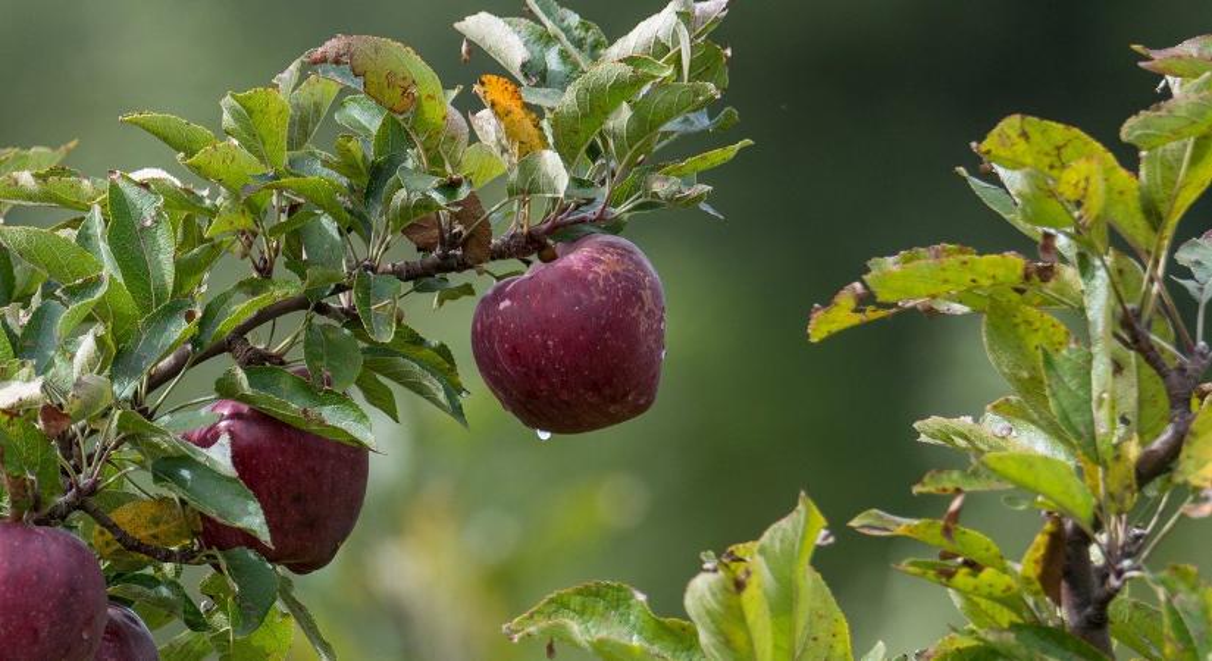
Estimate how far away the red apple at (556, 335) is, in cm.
411.8
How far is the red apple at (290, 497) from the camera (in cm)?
407.5
